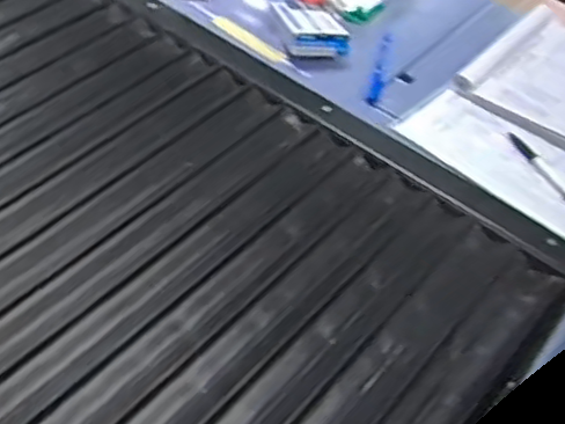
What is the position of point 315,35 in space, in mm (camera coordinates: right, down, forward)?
(38, -203, 852)

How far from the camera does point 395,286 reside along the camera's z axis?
2.253 ft

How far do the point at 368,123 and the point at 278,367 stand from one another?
0.319 metres

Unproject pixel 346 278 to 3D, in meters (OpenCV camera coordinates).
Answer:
(0.060, 0.062, 0.692)

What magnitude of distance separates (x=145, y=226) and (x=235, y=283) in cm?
12.2

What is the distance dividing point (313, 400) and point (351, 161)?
0.923 ft

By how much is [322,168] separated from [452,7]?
0.377m

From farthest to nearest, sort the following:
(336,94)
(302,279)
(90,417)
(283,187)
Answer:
1. (336,94)
2. (283,187)
3. (302,279)
4. (90,417)

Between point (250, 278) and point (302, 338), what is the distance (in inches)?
3.10

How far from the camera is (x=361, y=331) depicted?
65.4cm

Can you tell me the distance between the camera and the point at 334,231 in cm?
72.7

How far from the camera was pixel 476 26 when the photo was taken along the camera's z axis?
91.6 cm

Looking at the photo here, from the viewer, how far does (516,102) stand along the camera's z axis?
2.784ft

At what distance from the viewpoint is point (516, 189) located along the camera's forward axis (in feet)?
2.512

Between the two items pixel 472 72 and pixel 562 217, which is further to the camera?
pixel 472 72

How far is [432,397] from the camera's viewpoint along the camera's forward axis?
2.064 feet

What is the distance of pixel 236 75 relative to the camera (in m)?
0.874

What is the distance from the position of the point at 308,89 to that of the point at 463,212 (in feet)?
0.757

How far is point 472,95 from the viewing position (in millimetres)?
859

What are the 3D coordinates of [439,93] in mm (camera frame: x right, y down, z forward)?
(183, -138, 862)

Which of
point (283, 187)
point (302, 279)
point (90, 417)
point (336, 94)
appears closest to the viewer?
point (90, 417)

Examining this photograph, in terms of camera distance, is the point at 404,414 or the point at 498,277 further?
the point at 498,277

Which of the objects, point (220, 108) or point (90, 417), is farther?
point (220, 108)
